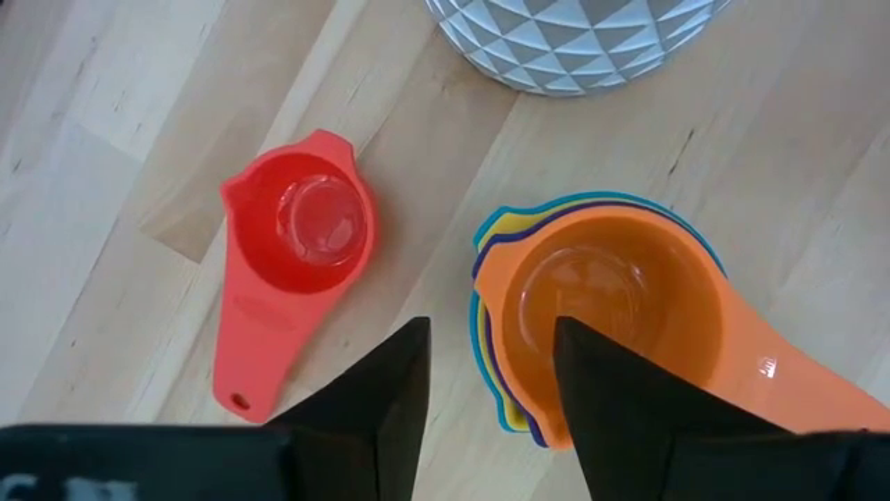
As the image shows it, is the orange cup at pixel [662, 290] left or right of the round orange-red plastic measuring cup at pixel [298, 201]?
Right

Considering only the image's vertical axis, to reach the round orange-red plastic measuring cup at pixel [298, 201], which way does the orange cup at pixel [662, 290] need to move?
Up

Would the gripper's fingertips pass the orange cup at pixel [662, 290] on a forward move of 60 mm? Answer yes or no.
Yes

